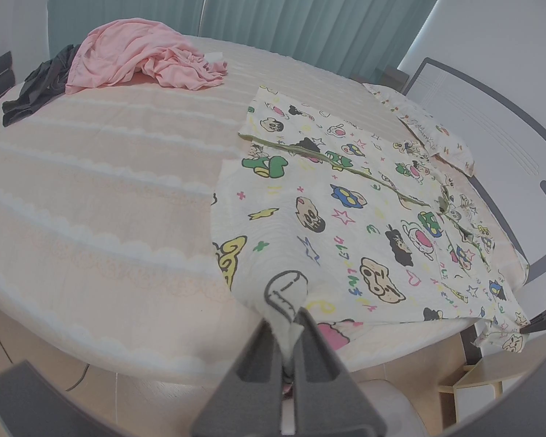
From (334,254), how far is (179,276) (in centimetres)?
12.3

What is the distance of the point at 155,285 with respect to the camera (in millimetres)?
125

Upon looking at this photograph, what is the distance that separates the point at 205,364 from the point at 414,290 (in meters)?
0.19

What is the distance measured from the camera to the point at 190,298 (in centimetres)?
12.7

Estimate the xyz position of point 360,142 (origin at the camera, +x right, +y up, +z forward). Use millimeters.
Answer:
(174, 152, 335)

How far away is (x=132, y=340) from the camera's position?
99 millimetres

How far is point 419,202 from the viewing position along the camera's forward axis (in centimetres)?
24.5

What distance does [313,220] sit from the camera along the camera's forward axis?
0.17 meters

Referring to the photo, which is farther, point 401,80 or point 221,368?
point 401,80

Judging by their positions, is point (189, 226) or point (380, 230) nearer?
point (189, 226)

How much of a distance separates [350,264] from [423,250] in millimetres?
123

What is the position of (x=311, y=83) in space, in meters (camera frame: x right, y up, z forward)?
(0.143, 0.521, 0.615)

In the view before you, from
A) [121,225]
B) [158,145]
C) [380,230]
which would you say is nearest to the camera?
[121,225]

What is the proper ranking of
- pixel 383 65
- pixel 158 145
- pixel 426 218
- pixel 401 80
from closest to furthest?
pixel 158 145 < pixel 426 218 < pixel 401 80 < pixel 383 65

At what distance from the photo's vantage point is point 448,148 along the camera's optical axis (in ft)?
1.79

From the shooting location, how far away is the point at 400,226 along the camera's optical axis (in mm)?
202

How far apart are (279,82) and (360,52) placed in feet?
4.55

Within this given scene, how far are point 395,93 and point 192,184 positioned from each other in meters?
1.19

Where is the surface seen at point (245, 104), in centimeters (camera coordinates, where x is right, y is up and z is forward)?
(-5.6, 21.8, 32.7)

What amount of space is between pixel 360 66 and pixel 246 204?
1.90 meters

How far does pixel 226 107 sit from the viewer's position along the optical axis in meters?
0.30

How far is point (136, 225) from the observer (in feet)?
0.47

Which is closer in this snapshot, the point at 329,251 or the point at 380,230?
the point at 329,251
